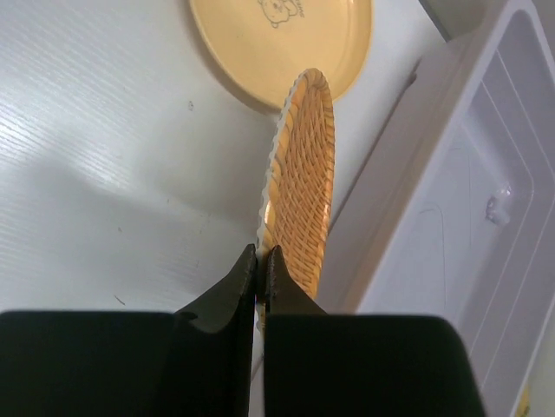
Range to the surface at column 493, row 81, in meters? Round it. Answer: Approximately 0.44 meters
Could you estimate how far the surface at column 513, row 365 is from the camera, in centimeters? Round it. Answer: Approximately 48 centimeters
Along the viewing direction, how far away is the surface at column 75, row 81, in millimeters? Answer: Approximately 235 millimeters
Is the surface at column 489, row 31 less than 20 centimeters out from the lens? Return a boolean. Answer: False
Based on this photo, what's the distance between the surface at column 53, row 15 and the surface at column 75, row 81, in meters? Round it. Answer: Approximately 0.04 meters
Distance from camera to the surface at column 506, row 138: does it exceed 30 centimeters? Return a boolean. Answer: True
